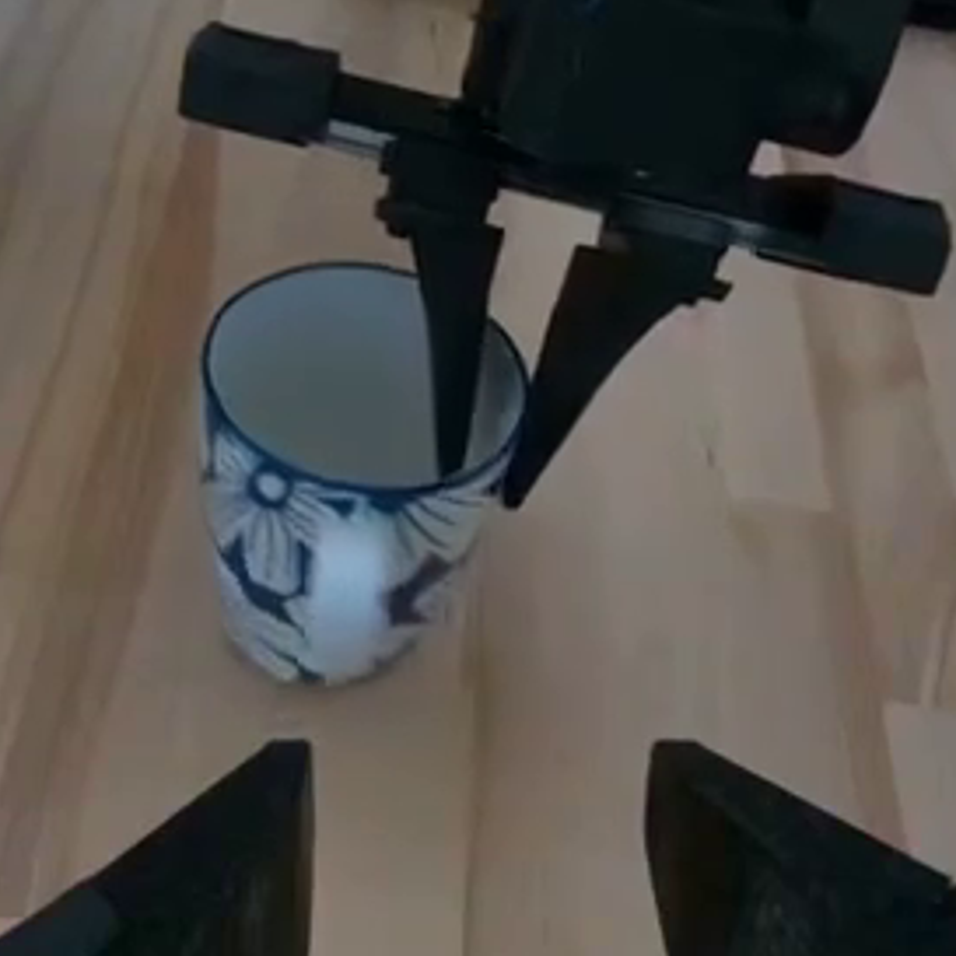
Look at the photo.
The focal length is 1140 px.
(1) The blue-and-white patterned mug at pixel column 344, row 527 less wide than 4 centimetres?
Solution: No.
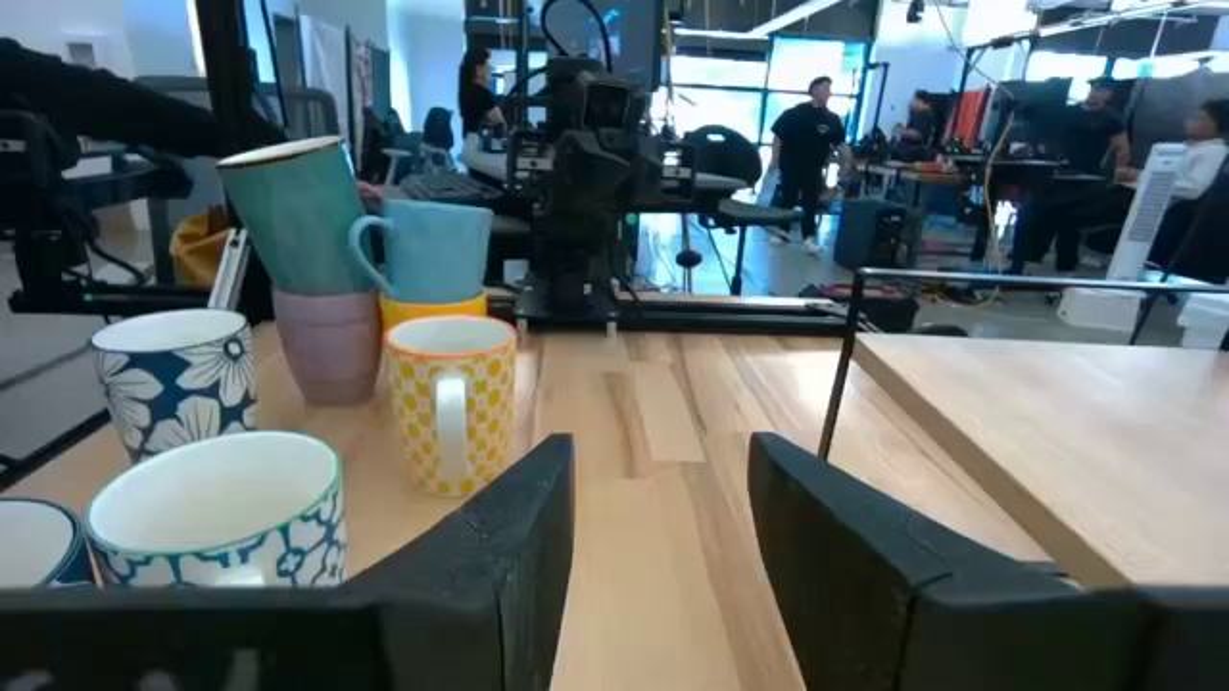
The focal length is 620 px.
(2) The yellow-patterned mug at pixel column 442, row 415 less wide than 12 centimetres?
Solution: Yes.
